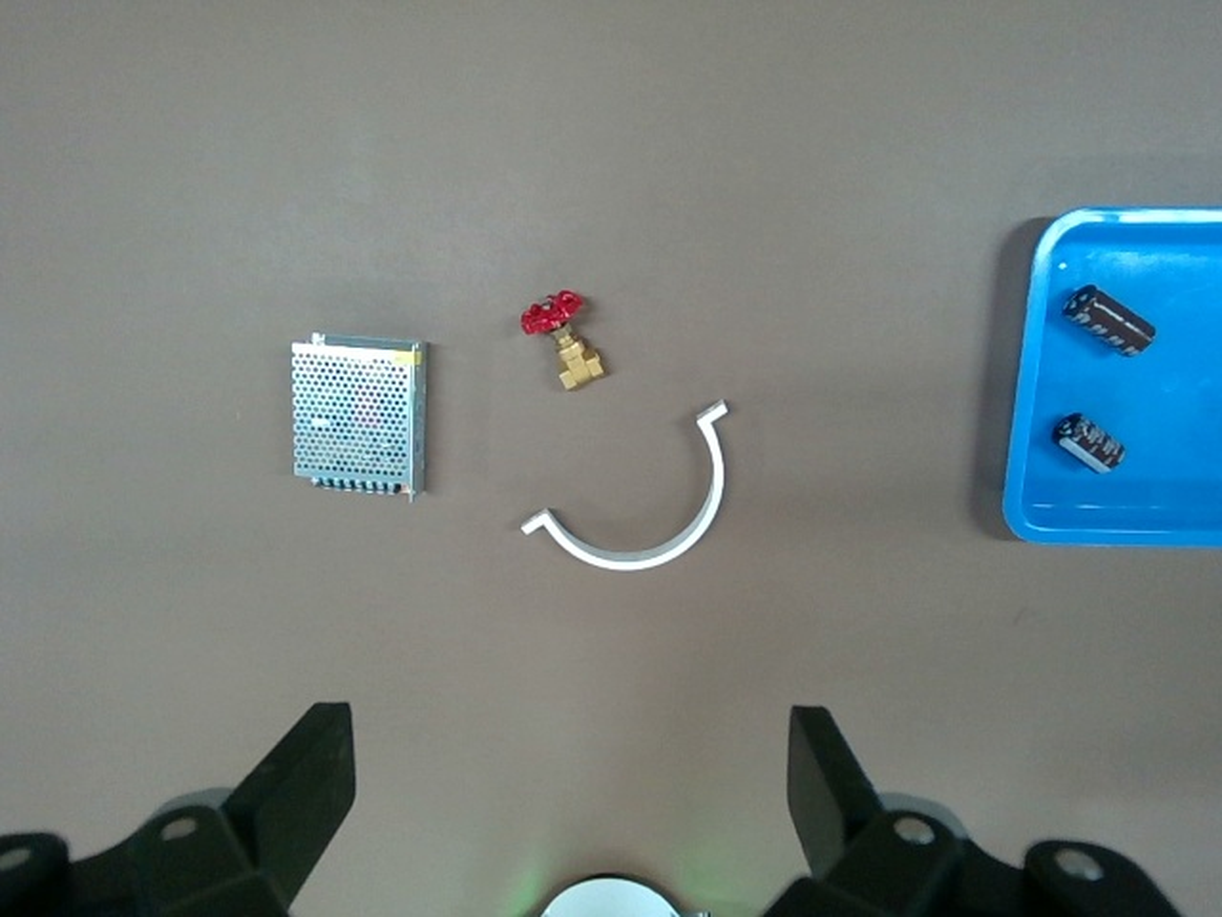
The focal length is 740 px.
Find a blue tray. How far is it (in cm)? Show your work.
Position in the image: (1156, 258)
Edges: (1112, 209), (1112, 543)
Size in pixels = 543 - 209 = 334 px
Physical size ≈ 26.4 cm
Distance from the camera = focal length × physical size / size in pixels = 740 × 26.4 / 334 = 58.5 cm
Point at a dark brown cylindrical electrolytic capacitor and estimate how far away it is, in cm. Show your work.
Position in the image: (1114, 323)
Edges: (1073, 297), (1146, 345)
Size in pixels = √((1146 - 1073)² + (345 - 297)²) = 87 px
Physical size ≈ 6.8 cm
Distance from the camera = focal length × physical size / size in pixels = 740 × 6.8 / 87 = 57.8 cm
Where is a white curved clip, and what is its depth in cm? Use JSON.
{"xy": [659, 554], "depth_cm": 63.0}
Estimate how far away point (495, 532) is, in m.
0.655
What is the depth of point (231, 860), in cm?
9.8
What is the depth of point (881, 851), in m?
0.100
